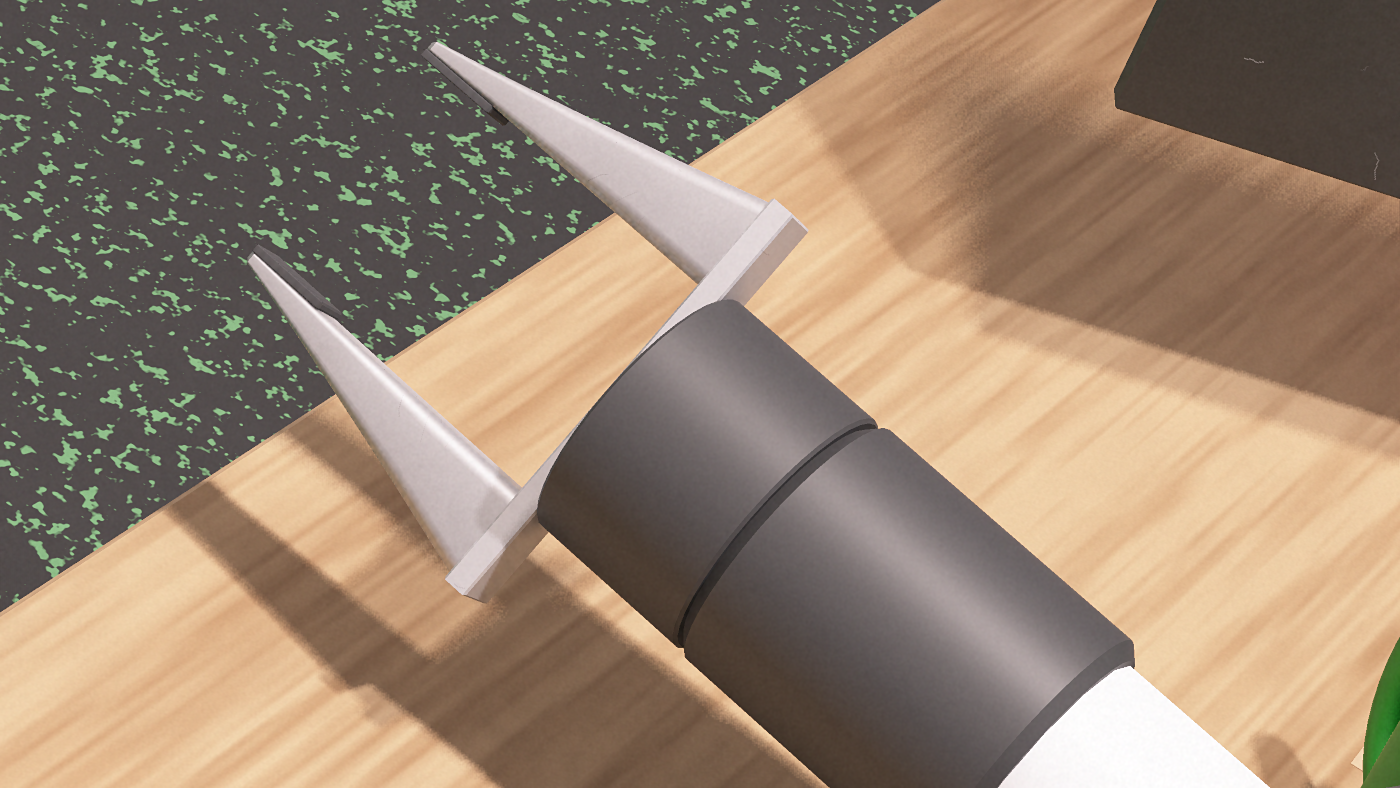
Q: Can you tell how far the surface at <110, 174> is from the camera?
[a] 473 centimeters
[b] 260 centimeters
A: b
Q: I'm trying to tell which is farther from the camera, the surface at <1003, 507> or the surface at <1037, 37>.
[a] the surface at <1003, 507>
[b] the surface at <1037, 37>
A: b
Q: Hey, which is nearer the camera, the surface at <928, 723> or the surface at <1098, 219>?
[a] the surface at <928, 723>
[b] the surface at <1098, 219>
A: a
